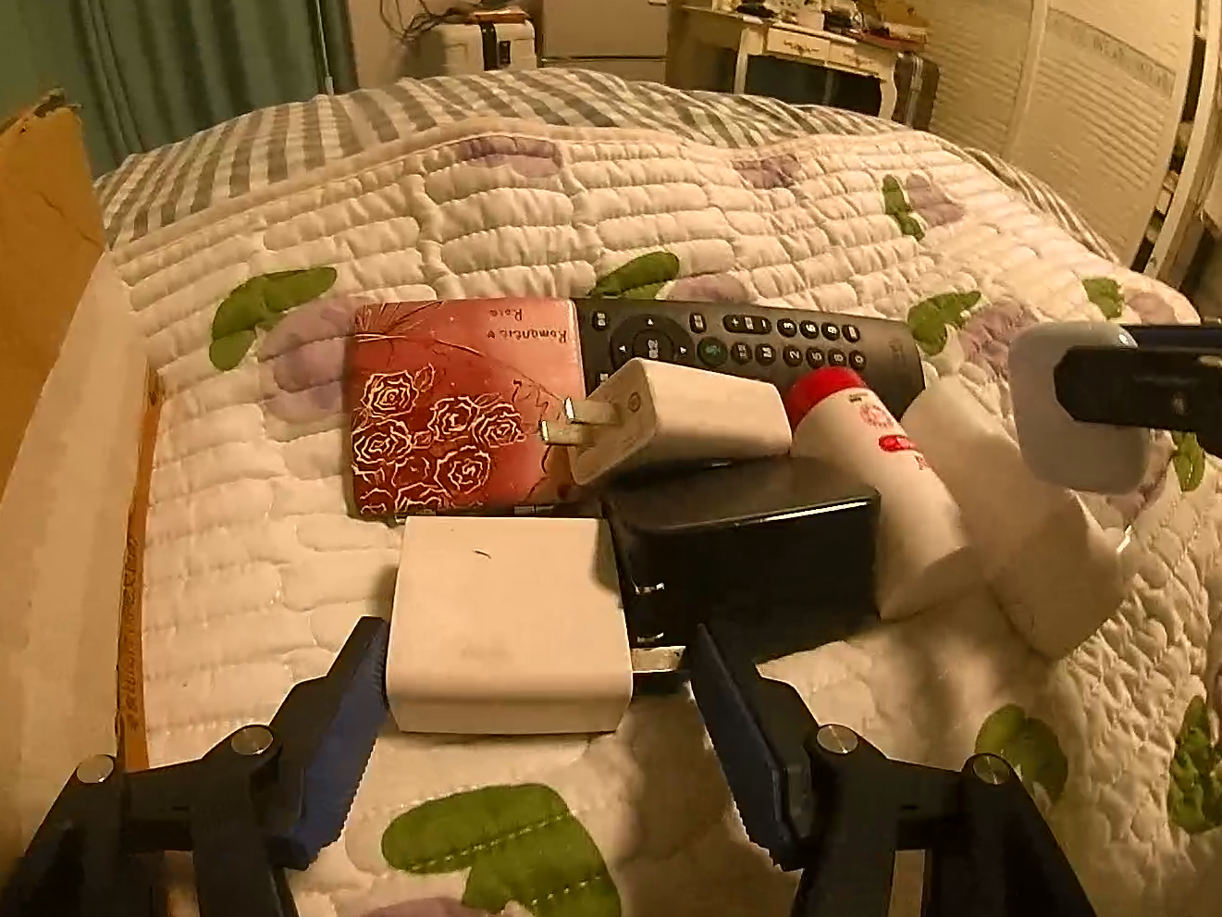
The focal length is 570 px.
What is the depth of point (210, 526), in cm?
14.3
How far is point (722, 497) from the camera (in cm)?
12.7
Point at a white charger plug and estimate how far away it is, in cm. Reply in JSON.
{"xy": [654, 412], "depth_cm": 12.7}
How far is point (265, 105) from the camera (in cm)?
143.3
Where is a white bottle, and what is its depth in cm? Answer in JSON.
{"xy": [926, 562], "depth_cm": 11.6}
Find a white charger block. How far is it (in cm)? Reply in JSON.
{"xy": [510, 625], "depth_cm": 11.2}
